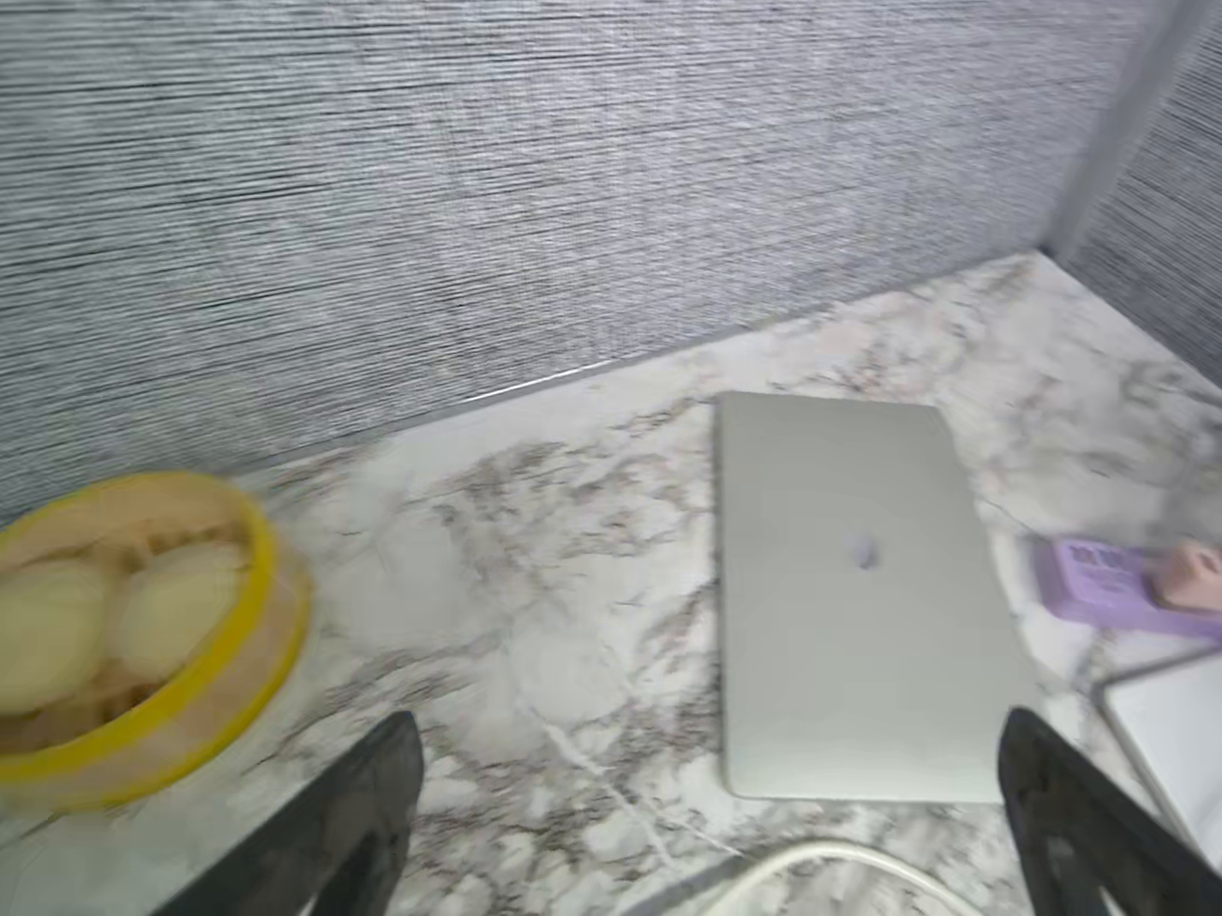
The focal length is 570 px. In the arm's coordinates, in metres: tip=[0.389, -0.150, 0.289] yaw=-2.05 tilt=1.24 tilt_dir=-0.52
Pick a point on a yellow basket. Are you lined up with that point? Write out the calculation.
Yellow basket: pixel (98, 635)
Where the gripper would land if it went straight down: below the image
Gap right in the image ≈ -0.290 m
Gap up in the image ≈ 0.100 m
Image right, in the arm's axes = (cos(yaw), sin(yaw)) = (cos(-2.05), sin(-2.05)) = (-0.461, -0.887)
Image up, in the arm's axes = (-sin(yaw), cos(yaw)) = (0.887, -0.461)
Move = gap right × image right + gap up × image up = -0.290 × (-0.461, -0.887) + 0.100 × (0.887, -0.461) = (0.222, 0.211) m
Goal = tip + move = (0.389, -0.150) + (0.222, 0.211) = (0.611, 0.061) m
Length of the move = √(0.222² + 0.211²) = 0.306 m
Lined up (within 0.02 m)? 0.306 ≥ 0.02, so no
